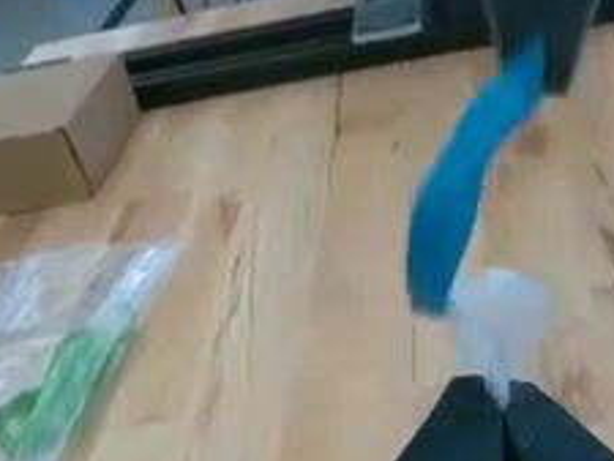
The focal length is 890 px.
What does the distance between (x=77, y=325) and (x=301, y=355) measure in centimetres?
13.4

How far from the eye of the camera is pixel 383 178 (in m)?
0.510

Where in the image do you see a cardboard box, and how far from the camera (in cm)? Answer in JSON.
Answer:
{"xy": [28, 132], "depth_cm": 57.1}

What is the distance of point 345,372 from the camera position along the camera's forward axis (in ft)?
1.273

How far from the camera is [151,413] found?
1.323ft

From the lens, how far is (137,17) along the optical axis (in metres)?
3.169

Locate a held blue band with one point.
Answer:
(468, 195)

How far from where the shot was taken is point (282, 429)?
0.371m

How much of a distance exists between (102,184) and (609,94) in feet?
1.074

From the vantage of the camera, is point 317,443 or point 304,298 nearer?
point 317,443

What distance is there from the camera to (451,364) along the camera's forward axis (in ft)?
1.227

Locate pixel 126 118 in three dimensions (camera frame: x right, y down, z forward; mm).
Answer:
(-123, -77, 642)

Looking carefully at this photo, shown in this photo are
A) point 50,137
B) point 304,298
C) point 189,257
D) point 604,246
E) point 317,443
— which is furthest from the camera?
point 50,137

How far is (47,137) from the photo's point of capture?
56.8cm

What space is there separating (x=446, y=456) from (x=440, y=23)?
0.562 m

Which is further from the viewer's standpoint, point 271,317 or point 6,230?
point 6,230

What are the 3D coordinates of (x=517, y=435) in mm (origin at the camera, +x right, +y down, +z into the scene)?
(20, 20, 83)

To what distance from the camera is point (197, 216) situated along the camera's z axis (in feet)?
1.743

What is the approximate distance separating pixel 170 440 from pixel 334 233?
0.148 m
